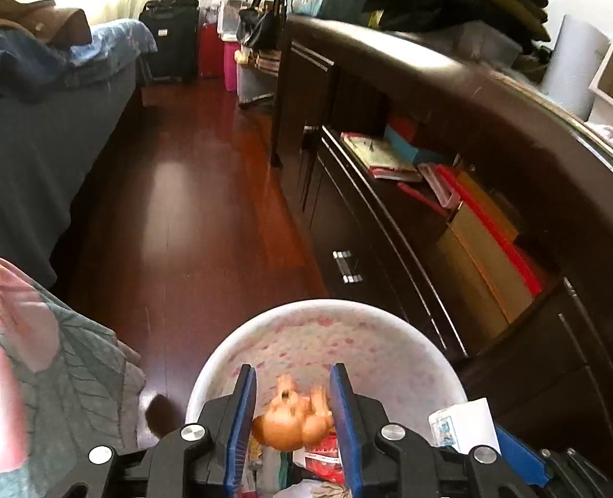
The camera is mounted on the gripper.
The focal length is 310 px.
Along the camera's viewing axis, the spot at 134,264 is 81cm out.
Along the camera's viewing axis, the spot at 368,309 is 25cm out.
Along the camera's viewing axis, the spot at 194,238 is 93cm out.
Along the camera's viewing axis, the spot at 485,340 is 33cm out.
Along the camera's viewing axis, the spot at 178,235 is 92cm out.
